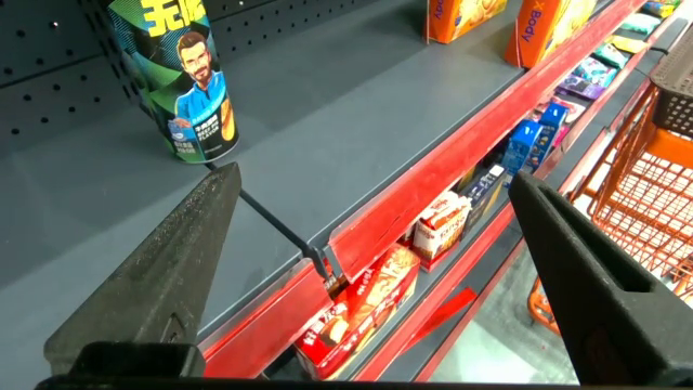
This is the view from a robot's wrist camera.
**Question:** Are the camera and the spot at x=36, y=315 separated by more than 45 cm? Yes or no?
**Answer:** no

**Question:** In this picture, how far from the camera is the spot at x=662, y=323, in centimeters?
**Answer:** Maybe 7.2 cm.

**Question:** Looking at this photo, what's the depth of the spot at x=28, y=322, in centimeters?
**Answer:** It's 23.1 cm away.

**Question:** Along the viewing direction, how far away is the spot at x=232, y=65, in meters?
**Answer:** Approximately 0.441 m.

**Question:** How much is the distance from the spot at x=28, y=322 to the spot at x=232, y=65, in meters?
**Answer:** It's about 0.325 m.

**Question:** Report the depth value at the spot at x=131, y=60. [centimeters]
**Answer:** Close to 26.2 cm.

